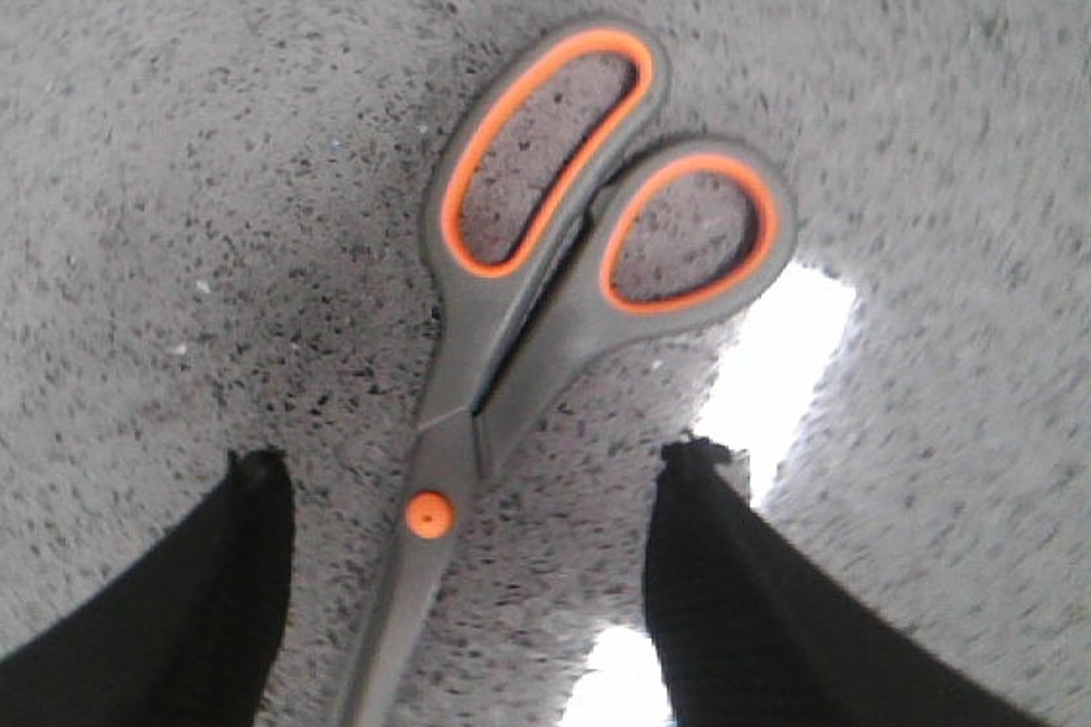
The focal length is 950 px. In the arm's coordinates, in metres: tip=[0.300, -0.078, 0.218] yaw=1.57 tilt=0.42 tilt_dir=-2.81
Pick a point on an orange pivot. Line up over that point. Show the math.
Orange pivot: pixel (428, 511)
Going straight down, the gripper lands at: (524, 416)
Offset right in the picture ≈ -0.021 m
Offset up in the picture ≈ -0.022 m
Picture right, in the arm's axes = (cos(yaw), sin(yaw)) = (cos(1.57), sin(1.57)) = (0.001, 1.000)
Picture up, in the arm's axes = (-sin(yaw), cos(yaw)) = (-1.000, 0.001)
Move = offset right · picture right + offset up · picture up = -0.021 · (0.001, 1.000) + (-0.022) · (-1.000, 0.001) = (0.022, -0.021) m
Target = tip + move = (0.300, -0.078) + (0.022, -0.021) = (0.322, -0.099) m
Distance to move = √(0.022² + (-0.021)²) = 0.030 m
Lined up before the move (within 0.02 m)? 0.030 ≥ 0.02, so no
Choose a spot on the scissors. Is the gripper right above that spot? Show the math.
Scissors: pixel (532, 315)
Going straight down, the gripper lands at: (524, 416)
Offset right in the picture ≈ 0.001 m
Offset up in the picture ≈ 0.023 m
Picture right, in the arm's axes = (cos(yaw), sin(yaw)) = (cos(1.57), sin(1.57)) = (0.001, 1.000)
Picture up, in the arm's axes = (-sin(yaw), cos(yaw)) = (-1.000, 0.001)
Move = offset right · picture right + offset up · picture up = 0.001 · (0.001, 1.000) + 0.023 · (-1.000, 0.001) = (-0.023, 0.001) m
Target = tip + move = (0.300, -0.078) + (-0.023, 0.001) = (0.277, -0.077) m
Distance to move = √((-0.023)² + 0.001²) = 0.023 m
Lined up (within 0.02 m)? 0.023 ≥ 0.02, so no
